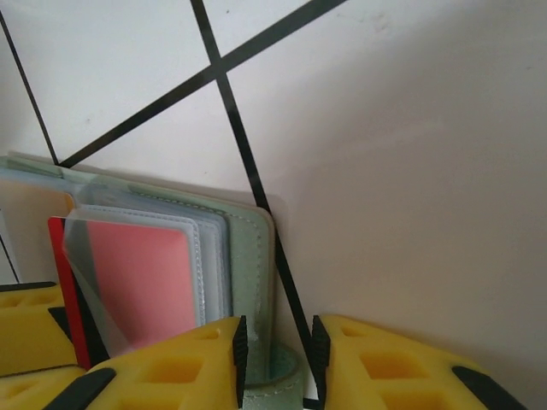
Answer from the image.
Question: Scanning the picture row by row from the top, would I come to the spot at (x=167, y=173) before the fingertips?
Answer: Yes.

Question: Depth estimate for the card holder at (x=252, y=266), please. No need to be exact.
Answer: 9 cm.

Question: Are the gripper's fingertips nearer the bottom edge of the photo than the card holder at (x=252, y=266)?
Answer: Yes.

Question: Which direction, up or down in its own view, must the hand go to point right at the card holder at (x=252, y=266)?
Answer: Up.

